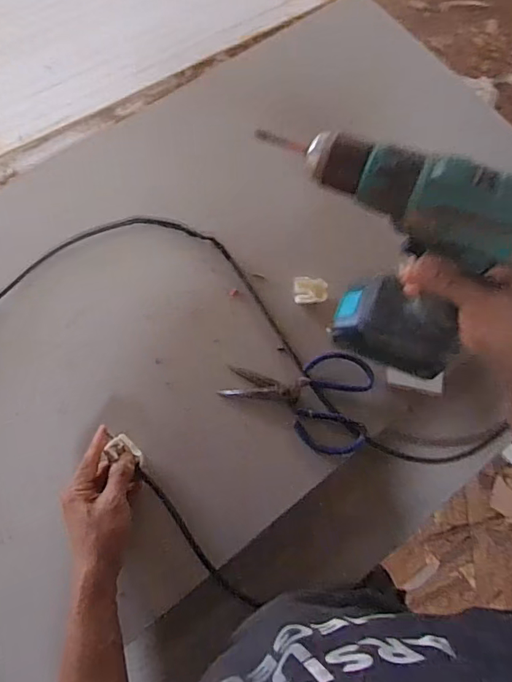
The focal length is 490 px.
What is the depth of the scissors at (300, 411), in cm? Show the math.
Edge pixels: (217, 391), (368, 391)
Real size across the view ≈ 19.4 cm
Apparent size = 368 - 217 = 151 px
Depth = focal length * real size / apparent size = 490 * 19.4 / 151 = 63.0 cm
